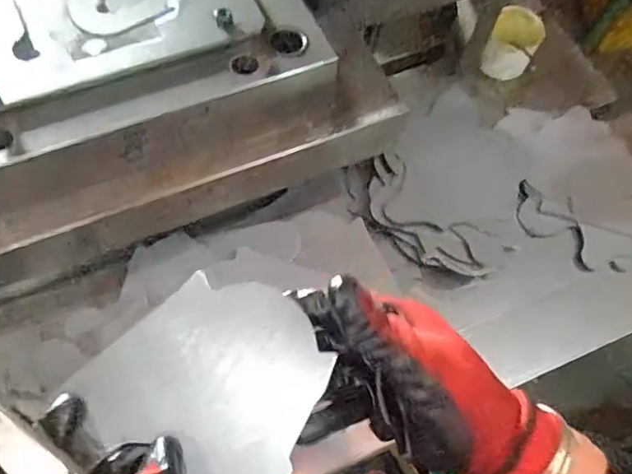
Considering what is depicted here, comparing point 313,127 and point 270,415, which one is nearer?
point 270,415

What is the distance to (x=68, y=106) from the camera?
43.0cm

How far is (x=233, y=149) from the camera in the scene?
476 mm

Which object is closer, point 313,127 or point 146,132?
point 146,132

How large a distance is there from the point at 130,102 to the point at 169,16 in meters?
0.077

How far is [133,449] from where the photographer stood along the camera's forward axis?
30.8cm

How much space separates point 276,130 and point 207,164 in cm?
6.1

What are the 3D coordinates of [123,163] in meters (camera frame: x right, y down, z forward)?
(-0.146, -0.053, 0.447)

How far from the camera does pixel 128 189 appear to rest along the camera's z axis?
0.458 meters

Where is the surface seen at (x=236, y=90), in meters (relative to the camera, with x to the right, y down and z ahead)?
(-0.061, -0.106, 0.454)

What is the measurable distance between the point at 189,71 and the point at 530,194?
399 mm

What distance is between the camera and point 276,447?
1.003ft

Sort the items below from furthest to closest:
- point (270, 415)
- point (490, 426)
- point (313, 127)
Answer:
point (313, 127)
point (270, 415)
point (490, 426)

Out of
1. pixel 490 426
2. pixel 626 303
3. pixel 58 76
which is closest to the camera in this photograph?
pixel 490 426

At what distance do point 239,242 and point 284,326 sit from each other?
0.239 metres

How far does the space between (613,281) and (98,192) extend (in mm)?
520

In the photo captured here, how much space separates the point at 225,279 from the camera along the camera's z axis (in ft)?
1.802

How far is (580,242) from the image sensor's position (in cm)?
64.2

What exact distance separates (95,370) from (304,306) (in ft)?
0.412

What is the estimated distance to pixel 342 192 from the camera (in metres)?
0.630

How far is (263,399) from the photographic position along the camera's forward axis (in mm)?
316

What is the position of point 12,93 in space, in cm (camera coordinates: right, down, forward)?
(-21.3, -9.8, 41.8)
